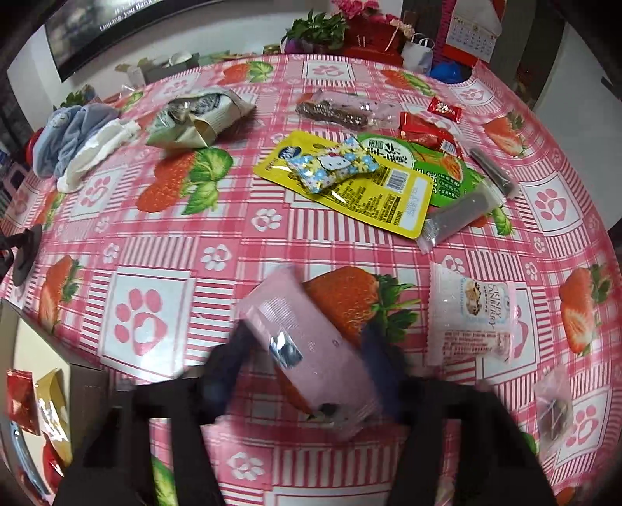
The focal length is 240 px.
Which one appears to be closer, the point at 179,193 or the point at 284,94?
the point at 179,193

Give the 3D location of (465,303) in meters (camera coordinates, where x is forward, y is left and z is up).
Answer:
(0.104, -0.084, -0.020)

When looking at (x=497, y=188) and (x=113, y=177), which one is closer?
(x=497, y=188)

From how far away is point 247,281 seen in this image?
0.127 meters

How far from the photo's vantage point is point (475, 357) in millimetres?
109

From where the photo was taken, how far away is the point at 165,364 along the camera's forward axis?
107mm

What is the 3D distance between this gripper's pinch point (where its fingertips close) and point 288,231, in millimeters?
57

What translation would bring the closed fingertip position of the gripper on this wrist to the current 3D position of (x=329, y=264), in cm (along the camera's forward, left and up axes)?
(0.1, -1.3, 3.5)

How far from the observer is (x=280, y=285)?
114 millimetres

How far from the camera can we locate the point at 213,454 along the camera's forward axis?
0.284 ft

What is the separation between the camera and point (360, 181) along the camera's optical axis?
0.152m

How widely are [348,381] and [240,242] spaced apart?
3.78 inches

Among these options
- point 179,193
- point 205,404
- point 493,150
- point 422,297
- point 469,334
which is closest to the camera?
point 205,404

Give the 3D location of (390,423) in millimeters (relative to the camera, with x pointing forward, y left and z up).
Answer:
(96, -43, -79)

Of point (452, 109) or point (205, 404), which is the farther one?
point (452, 109)

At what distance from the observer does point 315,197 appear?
0.149 meters

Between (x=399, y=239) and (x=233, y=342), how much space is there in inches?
4.35

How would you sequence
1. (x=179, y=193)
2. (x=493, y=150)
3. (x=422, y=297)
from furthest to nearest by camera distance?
1. (x=493, y=150)
2. (x=179, y=193)
3. (x=422, y=297)

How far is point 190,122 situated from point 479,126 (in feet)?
1.107

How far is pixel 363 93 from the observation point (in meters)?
0.224

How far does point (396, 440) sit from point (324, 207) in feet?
0.464

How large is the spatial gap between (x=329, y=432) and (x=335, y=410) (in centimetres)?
1.5

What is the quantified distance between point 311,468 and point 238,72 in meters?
0.434

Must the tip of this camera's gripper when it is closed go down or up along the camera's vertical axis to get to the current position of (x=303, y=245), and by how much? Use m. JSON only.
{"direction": "up", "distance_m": 0.046}

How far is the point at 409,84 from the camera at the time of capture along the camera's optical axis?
0.818 ft

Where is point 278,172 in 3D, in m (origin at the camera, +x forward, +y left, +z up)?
(0.157, 0.019, 0.065)

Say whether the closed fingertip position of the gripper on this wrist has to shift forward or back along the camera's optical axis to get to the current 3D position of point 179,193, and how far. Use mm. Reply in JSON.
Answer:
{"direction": "forward", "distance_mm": 25}
